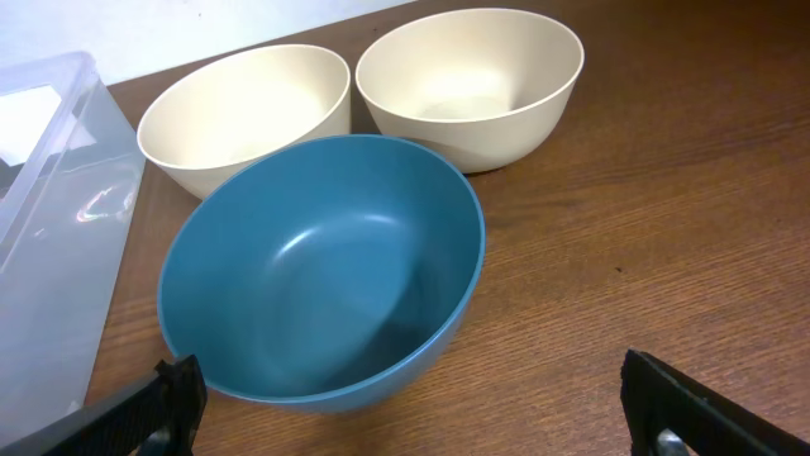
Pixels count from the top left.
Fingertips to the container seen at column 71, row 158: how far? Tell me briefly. Something like 31 cm.
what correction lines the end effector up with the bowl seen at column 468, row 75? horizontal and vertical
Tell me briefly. Move the gripper 6 cm right and 4 cm up.
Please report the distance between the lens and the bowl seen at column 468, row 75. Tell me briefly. Depth: 39 cm.
